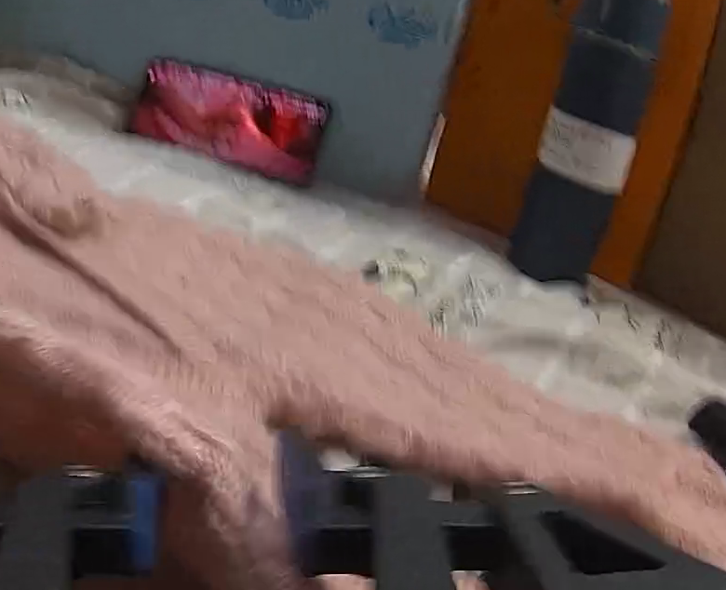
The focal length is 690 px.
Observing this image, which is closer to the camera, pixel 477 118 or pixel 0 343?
pixel 0 343

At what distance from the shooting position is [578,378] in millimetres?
331

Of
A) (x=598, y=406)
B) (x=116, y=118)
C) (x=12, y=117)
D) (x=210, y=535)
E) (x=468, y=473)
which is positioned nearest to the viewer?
(x=210, y=535)

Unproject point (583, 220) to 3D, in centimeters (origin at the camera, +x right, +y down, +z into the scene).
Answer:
(15.7, -5.1, 47.2)

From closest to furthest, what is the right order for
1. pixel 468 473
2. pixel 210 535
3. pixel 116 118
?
pixel 210 535 < pixel 468 473 < pixel 116 118

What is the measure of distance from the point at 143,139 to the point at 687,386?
17.18 inches

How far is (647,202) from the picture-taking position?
1.696 feet

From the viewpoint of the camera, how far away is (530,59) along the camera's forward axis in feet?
1.728

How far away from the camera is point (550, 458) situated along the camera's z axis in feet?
0.792

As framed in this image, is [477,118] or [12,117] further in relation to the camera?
[477,118]

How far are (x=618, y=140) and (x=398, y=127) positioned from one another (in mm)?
179

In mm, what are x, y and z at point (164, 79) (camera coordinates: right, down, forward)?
(-162, -181, 545)

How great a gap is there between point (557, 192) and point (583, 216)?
0.024m

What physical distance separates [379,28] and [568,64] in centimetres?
15.4

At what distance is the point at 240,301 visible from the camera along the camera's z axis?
0.950 feet

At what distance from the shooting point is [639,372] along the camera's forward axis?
0.335m

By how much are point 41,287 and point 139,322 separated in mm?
44

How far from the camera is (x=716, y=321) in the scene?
51.3 cm

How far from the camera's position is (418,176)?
1.872 ft

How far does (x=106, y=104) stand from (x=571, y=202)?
0.388 metres

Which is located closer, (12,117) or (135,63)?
(12,117)

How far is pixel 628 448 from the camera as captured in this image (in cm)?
26.2

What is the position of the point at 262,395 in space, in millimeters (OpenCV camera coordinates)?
(-33, 34, 230)
